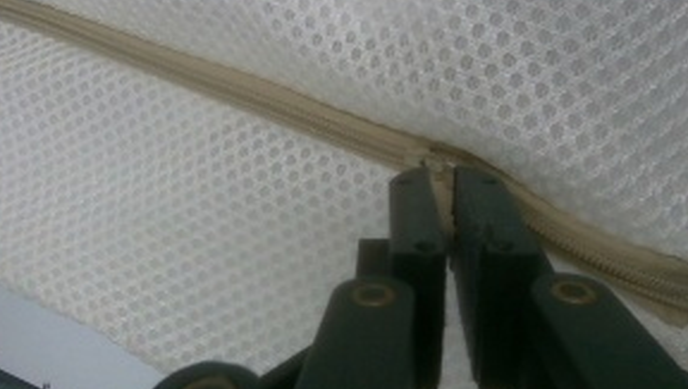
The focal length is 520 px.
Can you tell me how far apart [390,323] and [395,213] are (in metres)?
0.024

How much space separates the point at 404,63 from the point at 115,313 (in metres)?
0.100

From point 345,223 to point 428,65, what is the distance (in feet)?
0.122

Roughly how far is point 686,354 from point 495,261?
0.173ft

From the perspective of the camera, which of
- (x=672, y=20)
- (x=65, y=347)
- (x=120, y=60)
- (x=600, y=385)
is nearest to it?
(x=600, y=385)

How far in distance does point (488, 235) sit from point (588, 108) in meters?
0.034

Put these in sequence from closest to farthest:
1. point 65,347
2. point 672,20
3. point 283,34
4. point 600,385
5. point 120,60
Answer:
point 600,385 < point 672,20 < point 283,34 < point 120,60 < point 65,347

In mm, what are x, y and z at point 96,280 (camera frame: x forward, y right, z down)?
(147, -66, 23)

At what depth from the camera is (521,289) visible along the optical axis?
70 mm

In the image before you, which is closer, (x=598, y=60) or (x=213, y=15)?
(x=598, y=60)

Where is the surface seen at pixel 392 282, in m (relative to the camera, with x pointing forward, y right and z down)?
(0.071, 0.007, 0.012)

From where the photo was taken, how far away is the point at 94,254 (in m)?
0.148

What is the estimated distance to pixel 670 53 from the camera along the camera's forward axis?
0.085 metres

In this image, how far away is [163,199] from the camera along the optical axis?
0.135 metres

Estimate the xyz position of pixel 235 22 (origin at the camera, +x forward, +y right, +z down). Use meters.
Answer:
(0.128, -0.026, -0.042)

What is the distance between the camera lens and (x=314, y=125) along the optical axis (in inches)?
4.44

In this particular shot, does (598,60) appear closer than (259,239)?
Yes

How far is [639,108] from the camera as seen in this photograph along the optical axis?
0.087m

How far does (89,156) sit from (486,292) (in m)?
0.121

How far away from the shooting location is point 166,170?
0.135m

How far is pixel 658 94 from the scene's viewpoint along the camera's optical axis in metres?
0.087

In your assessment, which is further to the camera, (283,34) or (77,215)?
(77,215)

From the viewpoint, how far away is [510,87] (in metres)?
0.091
